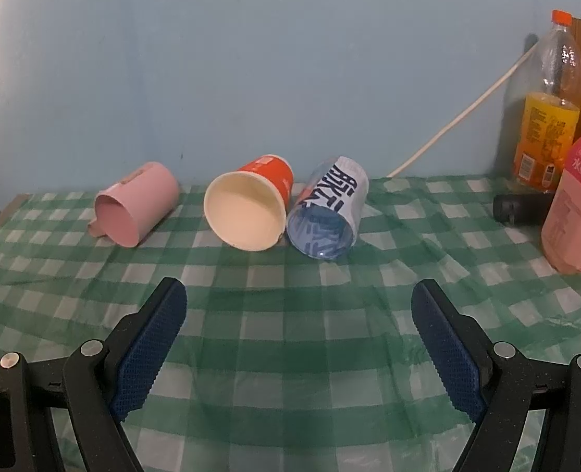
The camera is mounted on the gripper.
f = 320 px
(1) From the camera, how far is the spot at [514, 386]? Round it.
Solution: About 0.06 m from the camera.
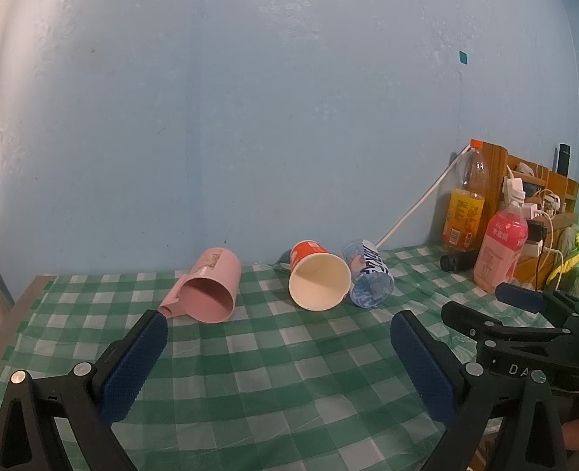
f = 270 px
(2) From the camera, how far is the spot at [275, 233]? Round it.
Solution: About 0.48 m from the camera.
